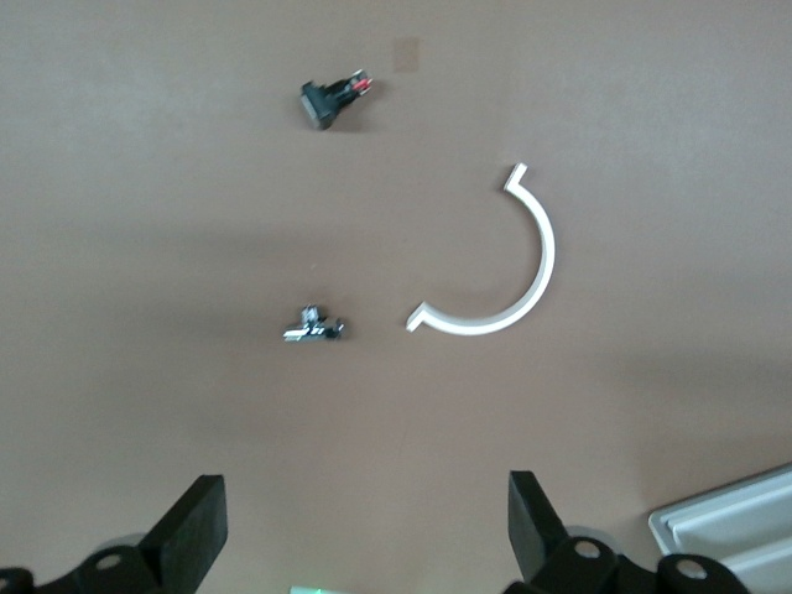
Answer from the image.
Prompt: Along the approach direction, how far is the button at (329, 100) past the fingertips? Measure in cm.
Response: 28.1 cm.

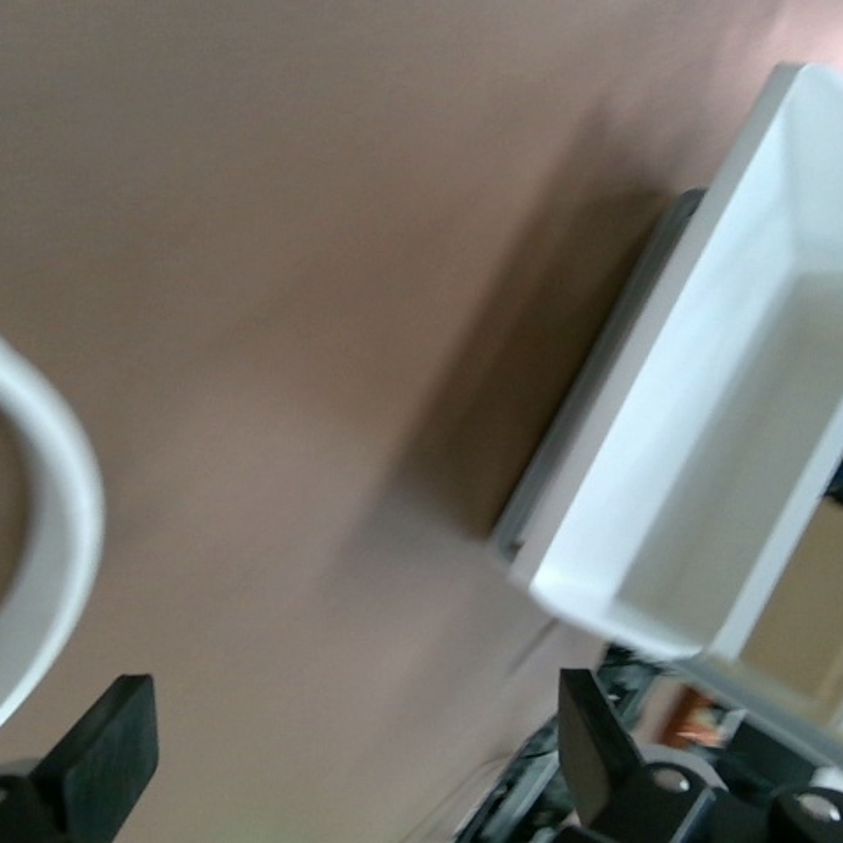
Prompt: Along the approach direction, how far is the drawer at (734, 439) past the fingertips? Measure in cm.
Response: 26.1 cm.

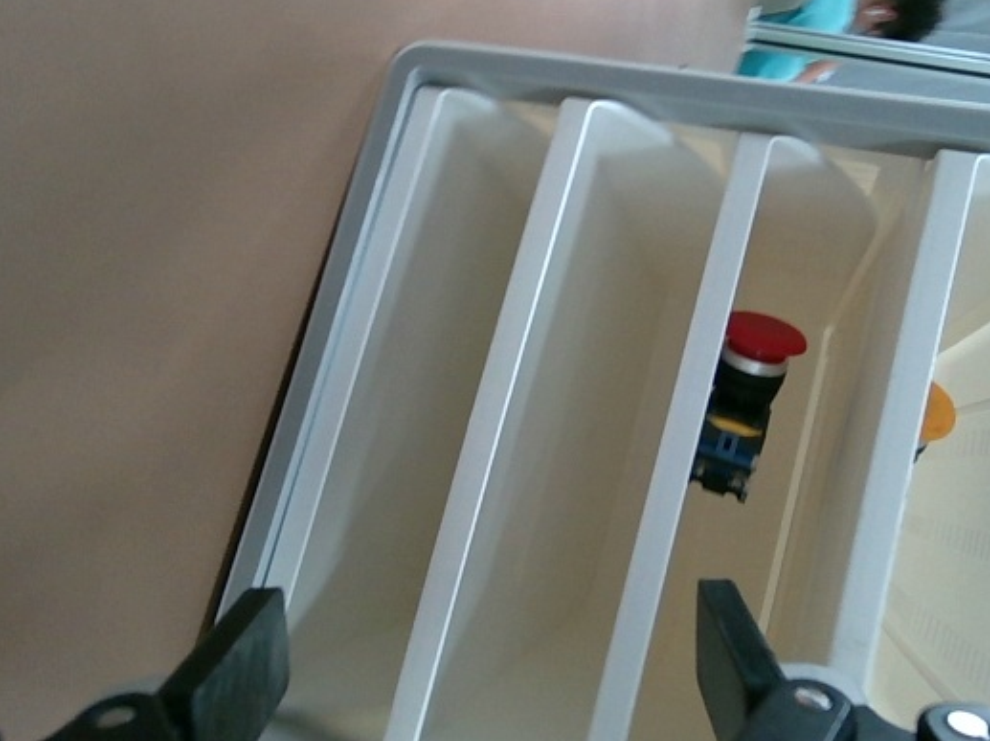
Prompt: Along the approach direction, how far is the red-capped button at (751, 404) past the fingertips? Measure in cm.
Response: 15.4 cm.

